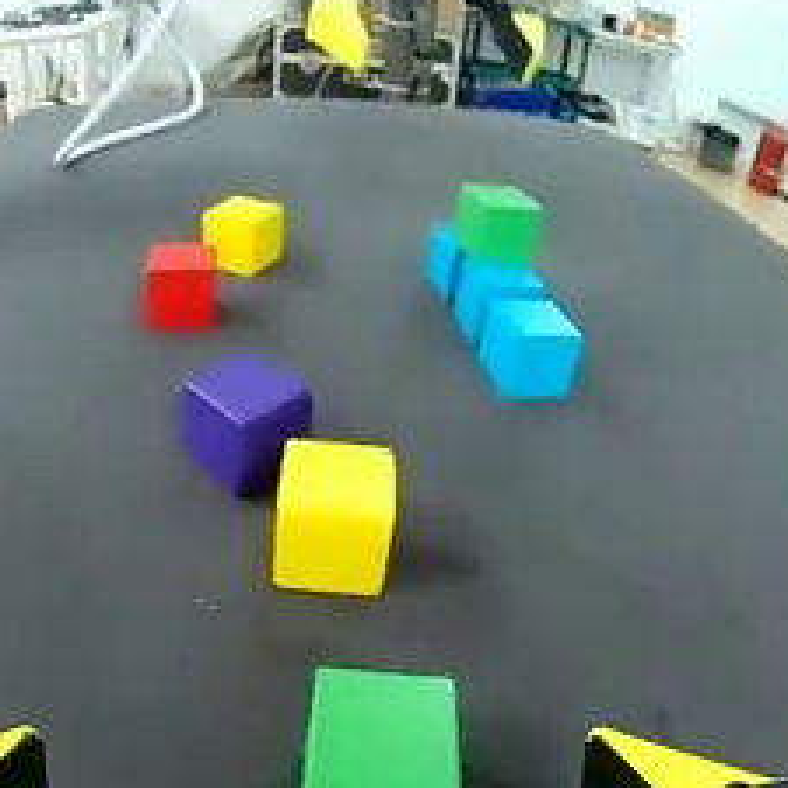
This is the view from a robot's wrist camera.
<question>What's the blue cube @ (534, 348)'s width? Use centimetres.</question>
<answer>4.1 centimetres</answer>
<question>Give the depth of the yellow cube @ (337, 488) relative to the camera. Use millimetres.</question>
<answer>191 millimetres</answer>
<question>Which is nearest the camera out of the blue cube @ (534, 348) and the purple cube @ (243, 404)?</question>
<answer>the purple cube</answer>
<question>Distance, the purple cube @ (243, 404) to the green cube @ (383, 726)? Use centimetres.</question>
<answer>11.4 centimetres</answer>
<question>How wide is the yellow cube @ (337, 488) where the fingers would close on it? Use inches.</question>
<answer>1.2 inches</answer>
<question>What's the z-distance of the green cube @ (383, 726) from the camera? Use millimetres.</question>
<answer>137 millimetres</answer>
